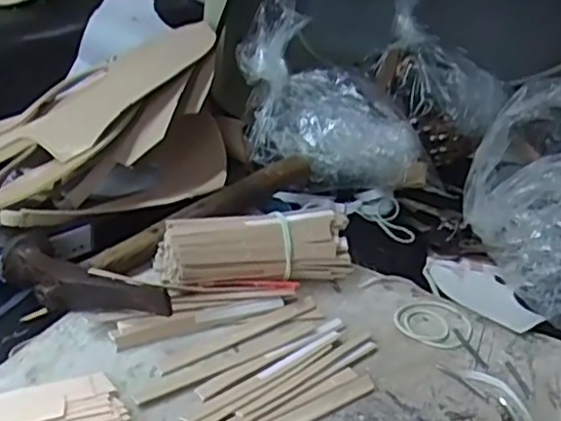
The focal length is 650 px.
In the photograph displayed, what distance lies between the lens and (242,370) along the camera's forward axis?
360 mm

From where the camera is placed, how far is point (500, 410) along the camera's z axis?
354 mm

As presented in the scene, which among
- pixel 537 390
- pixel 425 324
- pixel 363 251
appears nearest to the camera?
pixel 537 390

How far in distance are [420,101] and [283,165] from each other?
185 mm

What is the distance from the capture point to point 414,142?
546 mm

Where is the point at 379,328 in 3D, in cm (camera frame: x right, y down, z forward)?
(6.2, 7.3, 40.4)

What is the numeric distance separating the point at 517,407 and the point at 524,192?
166 mm

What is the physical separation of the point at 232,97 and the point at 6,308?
311mm

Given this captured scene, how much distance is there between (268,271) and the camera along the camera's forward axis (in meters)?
0.406

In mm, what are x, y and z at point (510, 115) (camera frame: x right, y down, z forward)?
(168, -70, 471)

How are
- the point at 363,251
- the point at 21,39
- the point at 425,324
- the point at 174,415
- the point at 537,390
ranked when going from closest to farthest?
the point at 174,415
the point at 537,390
the point at 425,324
the point at 363,251
the point at 21,39

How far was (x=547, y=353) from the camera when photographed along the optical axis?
395mm

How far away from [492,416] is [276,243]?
6.25 inches

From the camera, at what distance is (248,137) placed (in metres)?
0.585

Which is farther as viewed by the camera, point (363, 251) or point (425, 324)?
point (363, 251)

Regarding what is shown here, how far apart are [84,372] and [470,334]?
22.9cm

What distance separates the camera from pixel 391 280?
0.445m

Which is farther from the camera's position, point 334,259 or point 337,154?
point 337,154

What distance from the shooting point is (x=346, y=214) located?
0.563m

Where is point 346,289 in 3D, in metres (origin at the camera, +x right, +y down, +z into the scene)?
(0.044, 0.053, 0.436)

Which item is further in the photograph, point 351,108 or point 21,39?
point 21,39

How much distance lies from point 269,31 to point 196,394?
0.348m

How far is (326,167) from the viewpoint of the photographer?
53.9cm
